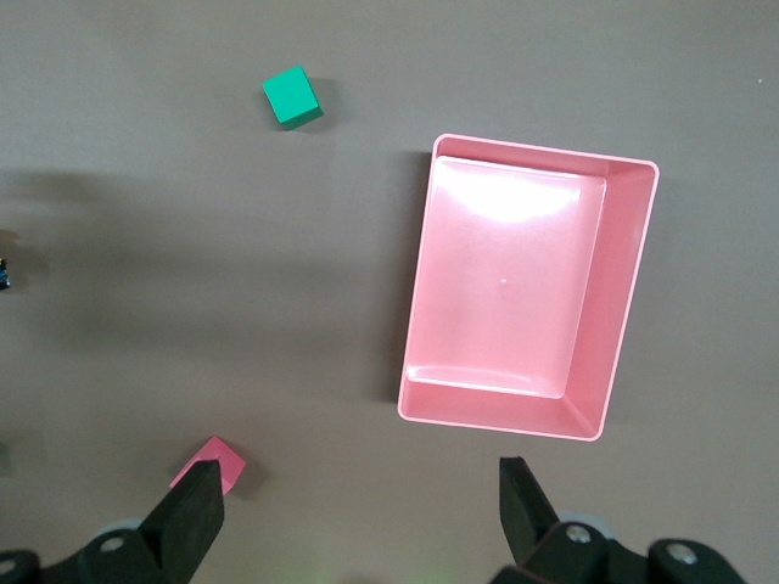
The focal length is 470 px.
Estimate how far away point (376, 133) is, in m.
0.58
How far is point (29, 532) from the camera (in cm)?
69.0
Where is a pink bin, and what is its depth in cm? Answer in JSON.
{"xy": [533, 231], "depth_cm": 60.1}
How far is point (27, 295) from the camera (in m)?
0.62
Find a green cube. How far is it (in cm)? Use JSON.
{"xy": [290, 94], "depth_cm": 52.7}
